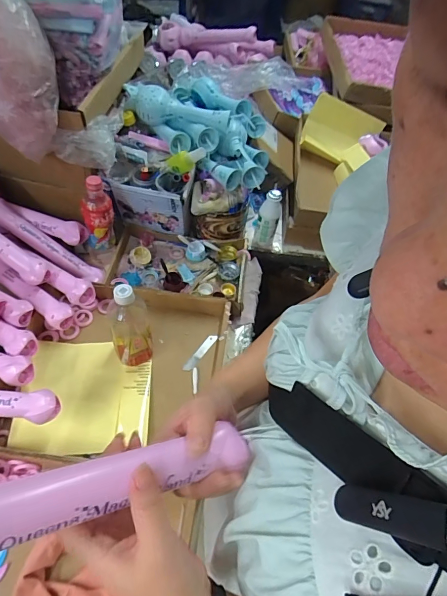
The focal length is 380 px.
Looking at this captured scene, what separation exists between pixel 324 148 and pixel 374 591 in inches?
40.49

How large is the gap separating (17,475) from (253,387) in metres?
0.426

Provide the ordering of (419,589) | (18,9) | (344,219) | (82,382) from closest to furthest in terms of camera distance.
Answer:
1. (419,589)
2. (344,219)
3. (18,9)
4. (82,382)

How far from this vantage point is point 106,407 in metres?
0.663

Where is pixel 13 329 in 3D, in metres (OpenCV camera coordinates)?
(-0.365, 0.055, 0.658)

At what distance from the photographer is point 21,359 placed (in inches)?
24.25

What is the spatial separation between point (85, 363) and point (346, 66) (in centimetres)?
121.0

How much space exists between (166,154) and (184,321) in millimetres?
365

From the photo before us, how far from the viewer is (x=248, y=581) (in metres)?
0.262

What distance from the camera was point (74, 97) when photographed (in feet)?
2.336

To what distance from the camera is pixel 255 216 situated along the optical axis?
99.6 cm

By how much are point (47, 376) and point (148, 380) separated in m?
0.179

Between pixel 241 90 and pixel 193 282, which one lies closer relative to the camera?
pixel 193 282

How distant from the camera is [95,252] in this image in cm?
85.4

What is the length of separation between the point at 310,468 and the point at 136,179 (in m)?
0.679

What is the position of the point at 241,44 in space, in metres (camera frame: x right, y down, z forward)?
(0.062, -0.870, 1.297)

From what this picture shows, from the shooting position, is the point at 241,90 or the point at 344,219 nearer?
the point at 344,219

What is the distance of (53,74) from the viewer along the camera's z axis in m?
0.621

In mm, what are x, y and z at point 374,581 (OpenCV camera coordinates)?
(77, 145, 193)

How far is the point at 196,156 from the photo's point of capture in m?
0.773

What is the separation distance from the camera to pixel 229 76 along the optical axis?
3.846 feet

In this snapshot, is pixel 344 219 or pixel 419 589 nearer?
pixel 419 589

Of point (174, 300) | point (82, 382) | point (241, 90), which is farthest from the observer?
point (241, 90)
